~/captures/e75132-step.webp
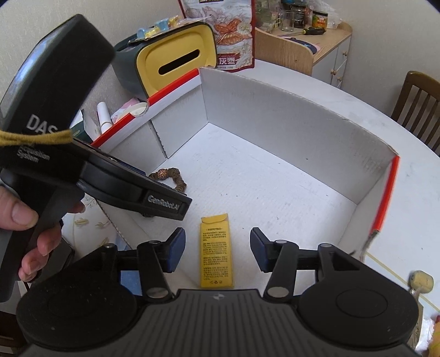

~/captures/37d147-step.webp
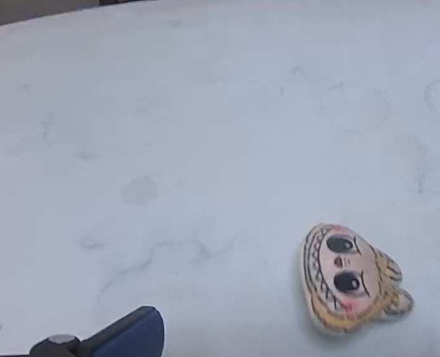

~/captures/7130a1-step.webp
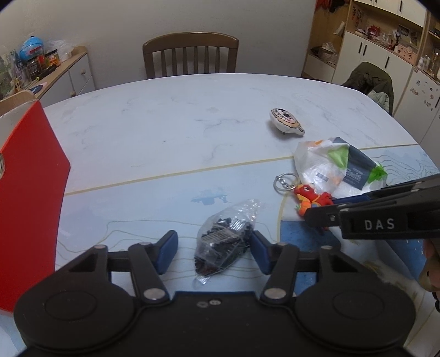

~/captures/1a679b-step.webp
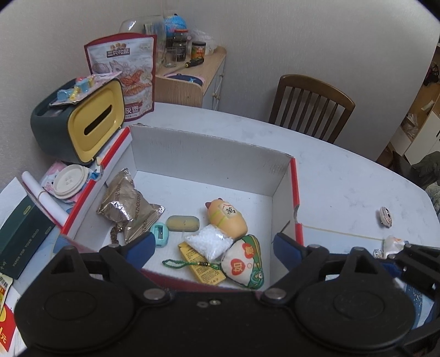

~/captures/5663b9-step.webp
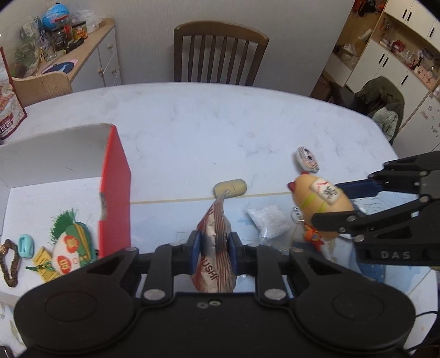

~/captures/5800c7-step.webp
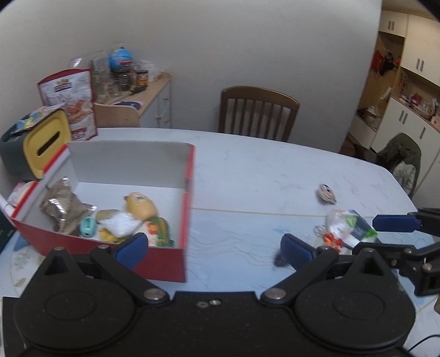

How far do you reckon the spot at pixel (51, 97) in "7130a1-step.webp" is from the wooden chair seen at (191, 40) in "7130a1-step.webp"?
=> Roughly 664 mm
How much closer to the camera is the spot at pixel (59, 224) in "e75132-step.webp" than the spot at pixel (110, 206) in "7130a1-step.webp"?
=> 80 mm
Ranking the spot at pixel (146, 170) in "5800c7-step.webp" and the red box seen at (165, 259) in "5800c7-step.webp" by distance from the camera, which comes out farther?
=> The spot at pixel (146, 170) in "5800c7-step.webp"
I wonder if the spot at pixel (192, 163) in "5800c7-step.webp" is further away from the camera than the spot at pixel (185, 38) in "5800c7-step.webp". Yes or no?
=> No
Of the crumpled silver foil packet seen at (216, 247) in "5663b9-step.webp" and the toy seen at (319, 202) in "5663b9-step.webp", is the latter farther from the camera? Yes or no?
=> Yes
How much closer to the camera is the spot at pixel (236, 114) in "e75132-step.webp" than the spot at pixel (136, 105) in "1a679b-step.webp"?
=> 183 mm
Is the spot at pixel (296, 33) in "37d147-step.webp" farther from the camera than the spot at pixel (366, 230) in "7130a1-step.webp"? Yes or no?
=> Yes
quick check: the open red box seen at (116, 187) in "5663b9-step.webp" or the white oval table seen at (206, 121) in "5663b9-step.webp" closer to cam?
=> The open red box
